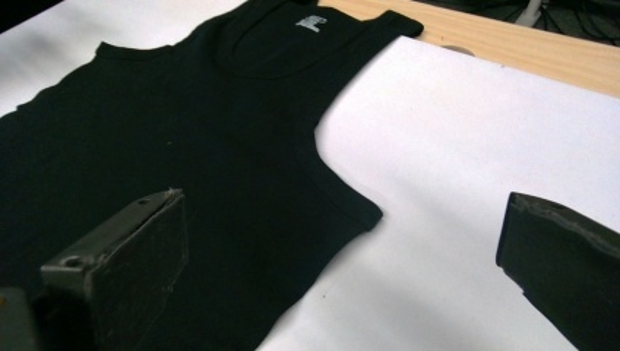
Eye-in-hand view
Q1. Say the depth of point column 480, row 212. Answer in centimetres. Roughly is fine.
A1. 20

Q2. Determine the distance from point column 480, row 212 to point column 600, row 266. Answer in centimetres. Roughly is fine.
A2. 15

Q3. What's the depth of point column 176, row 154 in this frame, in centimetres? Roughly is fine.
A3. 27

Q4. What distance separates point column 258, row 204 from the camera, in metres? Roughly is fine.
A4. 0.23

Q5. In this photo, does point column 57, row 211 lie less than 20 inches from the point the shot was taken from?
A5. Yes.

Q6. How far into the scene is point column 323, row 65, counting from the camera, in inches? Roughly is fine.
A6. 12

